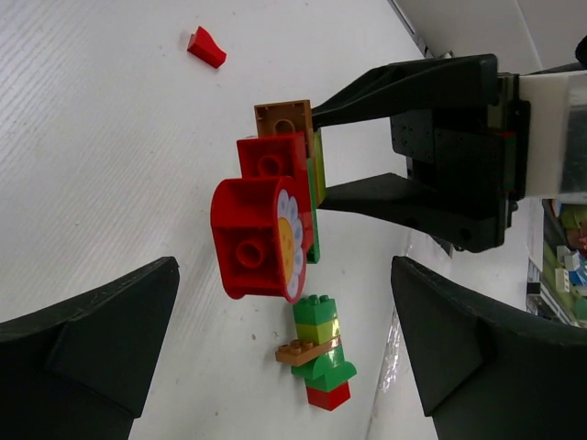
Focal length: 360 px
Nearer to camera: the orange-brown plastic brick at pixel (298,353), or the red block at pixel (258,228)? the red block
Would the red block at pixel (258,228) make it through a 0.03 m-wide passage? no
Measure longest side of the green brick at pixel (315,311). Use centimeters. roughly 4.3 cm
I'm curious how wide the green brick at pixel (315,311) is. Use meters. roughly 0.031 m
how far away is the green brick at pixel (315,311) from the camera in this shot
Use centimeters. roughly 35.4 cm
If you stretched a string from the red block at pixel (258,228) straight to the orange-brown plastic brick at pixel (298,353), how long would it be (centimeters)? roughly 21.8 cm
